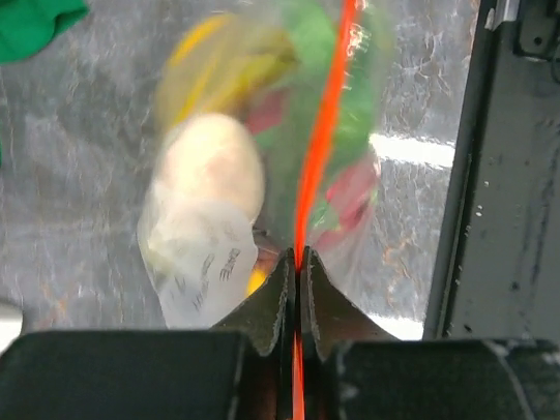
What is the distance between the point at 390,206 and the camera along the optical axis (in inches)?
12.75

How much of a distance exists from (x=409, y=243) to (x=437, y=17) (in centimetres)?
18.5

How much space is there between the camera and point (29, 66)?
0.343 meters

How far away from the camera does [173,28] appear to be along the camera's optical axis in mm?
334

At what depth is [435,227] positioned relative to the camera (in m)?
0.322

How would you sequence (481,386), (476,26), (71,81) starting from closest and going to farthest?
1. (481,386)
2. (476,26)
3. (71,81)

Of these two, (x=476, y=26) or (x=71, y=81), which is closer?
(x=476, y=26)

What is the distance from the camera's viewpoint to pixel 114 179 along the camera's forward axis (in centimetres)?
34.0

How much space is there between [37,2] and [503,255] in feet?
1.392

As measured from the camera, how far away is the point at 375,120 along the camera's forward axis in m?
0.323

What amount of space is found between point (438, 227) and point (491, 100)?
4.36 inches

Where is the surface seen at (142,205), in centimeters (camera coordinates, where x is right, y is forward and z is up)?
(-11.2, 33.8, 0.4)

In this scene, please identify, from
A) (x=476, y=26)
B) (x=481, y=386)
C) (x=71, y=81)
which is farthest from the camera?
(x=71, y=81)

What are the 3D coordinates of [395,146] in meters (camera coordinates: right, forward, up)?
(0.094, 0.323, 0.051)

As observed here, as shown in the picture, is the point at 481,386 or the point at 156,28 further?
the point at 156,28

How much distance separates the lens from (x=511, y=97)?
1.032ft

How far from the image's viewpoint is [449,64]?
319 millimetres

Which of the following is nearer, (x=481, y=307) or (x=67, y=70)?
(x=481, y=307)

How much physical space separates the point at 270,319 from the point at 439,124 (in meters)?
0.283

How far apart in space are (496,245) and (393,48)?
7.10 inches

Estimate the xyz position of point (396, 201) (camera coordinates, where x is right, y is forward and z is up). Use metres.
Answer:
(0.095, 0.323, 0.007)

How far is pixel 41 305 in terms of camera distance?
0.346 metres
